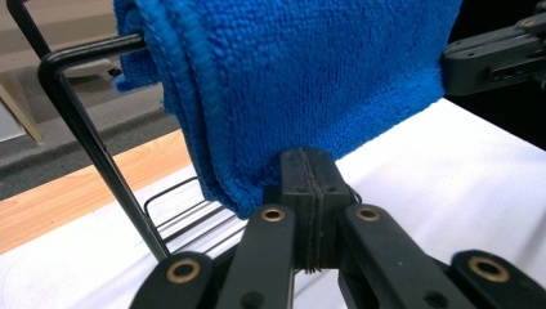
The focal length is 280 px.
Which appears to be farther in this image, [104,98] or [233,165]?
[104,98]

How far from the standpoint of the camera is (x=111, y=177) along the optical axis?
0.298 feet

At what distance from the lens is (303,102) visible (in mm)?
121

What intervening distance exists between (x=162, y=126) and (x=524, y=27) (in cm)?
135.4

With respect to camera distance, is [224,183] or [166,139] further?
[166,139]

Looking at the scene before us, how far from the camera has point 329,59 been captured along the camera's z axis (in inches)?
4.57

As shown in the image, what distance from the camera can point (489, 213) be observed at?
1.191 feet

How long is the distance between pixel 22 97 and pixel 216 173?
5.447 feet

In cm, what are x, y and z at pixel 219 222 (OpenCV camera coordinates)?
(-6.3, 7.9, 32.9)

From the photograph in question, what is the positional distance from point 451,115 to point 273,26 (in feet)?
1.737

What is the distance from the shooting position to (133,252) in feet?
0.972

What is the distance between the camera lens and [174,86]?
90 millimetres

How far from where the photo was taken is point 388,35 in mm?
129

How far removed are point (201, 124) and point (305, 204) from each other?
0.047 m

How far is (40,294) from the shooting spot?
26.4cm

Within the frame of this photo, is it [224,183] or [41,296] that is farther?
[41,296]

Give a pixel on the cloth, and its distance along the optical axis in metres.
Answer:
[309,71], 0.114 metres

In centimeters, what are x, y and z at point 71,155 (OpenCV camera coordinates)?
(-85.4, 0.2, 117.2)
